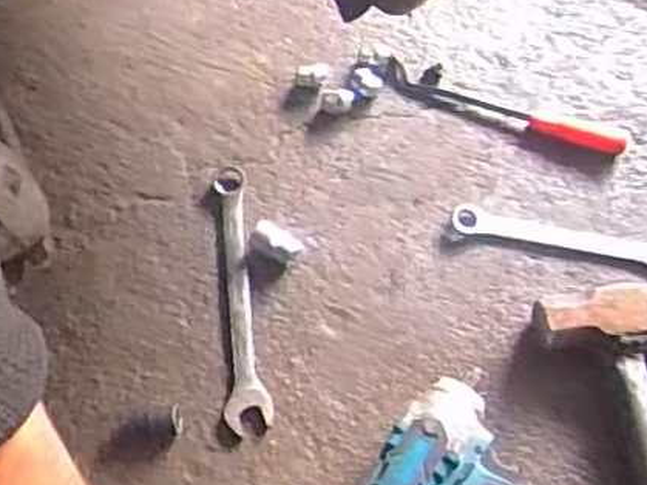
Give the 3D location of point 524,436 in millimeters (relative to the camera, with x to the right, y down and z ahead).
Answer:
(158, 152, 699)

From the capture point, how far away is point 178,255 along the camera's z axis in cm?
75.6

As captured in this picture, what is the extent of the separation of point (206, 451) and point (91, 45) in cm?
39.5

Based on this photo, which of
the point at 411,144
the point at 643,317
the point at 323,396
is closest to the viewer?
the point at 643,317

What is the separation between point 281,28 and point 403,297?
28.9 cm

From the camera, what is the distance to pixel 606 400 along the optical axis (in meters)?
0.68

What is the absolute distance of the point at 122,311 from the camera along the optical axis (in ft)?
2.44

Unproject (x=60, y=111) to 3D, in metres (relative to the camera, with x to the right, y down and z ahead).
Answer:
(-0.239, -0.119, 0.811)

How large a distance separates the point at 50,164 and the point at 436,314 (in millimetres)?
363

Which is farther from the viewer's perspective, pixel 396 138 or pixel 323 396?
pixel 396 138

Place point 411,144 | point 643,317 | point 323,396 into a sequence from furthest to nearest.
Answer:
point 411,144 > point 323,396 > point 643,317

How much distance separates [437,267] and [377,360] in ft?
0.31

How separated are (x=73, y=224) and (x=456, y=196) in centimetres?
33.1

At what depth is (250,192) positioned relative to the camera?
774mm

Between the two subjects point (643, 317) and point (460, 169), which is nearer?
point (643, 317)

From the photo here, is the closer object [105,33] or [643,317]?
[643,317]

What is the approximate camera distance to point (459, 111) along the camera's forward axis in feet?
2.65

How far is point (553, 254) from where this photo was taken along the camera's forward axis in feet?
2.47

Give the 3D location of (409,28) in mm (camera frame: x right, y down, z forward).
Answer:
(82, -203, 837)

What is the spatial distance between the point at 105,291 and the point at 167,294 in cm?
5.2

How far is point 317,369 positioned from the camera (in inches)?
28.39

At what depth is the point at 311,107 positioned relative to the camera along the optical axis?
31.52 inches

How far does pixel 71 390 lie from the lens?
2.331 feet
